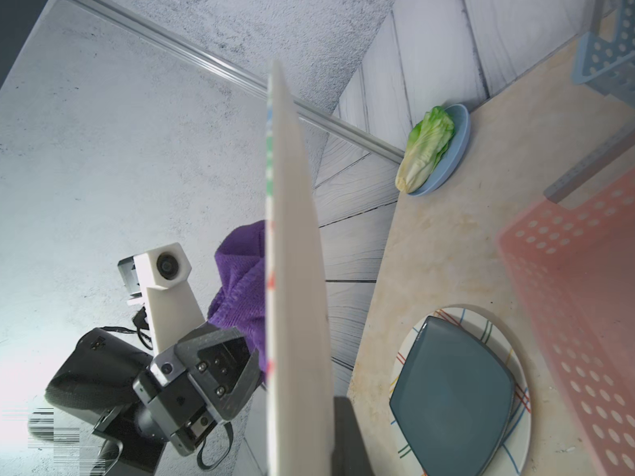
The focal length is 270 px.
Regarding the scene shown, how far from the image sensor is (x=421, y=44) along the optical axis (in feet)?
1.941

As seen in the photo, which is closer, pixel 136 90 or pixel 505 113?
pixel 505 113

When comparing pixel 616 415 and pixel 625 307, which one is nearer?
pixel 616 415

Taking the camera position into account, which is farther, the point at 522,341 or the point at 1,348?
the point at 1,348

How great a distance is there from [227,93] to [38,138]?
0.403 metres

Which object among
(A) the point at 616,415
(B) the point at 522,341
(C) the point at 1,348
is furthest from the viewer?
(C) the point at 1,348

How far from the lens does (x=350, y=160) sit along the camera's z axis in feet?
2.476

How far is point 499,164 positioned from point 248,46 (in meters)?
0.651

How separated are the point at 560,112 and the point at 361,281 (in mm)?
441

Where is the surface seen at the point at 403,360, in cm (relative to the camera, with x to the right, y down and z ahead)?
(14.0, 18.7, 43.9)

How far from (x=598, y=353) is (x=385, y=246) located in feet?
1.289

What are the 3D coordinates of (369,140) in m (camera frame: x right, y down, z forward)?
(0.129, -0.225, 0.693)

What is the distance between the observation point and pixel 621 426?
0.648ft

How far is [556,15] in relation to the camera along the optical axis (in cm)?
38.6

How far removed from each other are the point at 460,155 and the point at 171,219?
2.019 feet

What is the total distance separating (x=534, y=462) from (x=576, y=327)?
0.126 meters

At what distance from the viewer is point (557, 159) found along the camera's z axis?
0.326 metres

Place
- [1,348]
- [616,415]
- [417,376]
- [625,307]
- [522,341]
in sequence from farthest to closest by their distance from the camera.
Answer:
[1,348] > [417,376] > [522,341] > [625,307] > [616,415]

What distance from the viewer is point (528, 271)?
0.278m

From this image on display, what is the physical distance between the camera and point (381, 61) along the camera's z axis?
0.802 metres

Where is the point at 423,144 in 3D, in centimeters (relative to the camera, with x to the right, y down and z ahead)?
(19.1, -15.5, 50.5)

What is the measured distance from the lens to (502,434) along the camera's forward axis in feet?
0.922

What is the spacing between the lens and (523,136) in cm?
37.6
